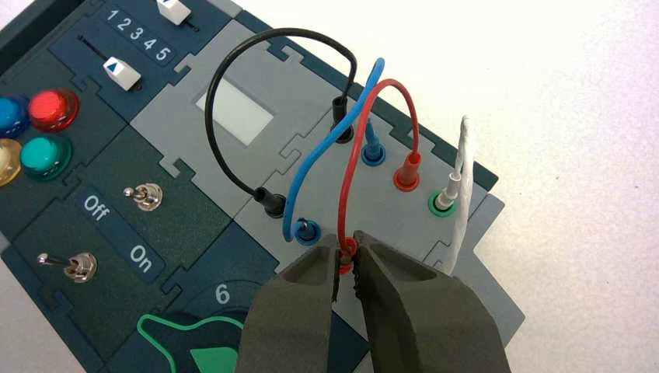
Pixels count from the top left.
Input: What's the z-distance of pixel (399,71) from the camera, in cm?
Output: Looks like 29 cm.
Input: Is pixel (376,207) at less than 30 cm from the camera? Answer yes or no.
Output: Yes
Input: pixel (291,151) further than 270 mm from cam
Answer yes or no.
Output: No
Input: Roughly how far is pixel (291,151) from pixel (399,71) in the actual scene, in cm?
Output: About 15 cm apart.
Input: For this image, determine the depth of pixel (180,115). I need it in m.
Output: It's 0.21 m away.
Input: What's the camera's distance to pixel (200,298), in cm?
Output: I'd say 18 cm.
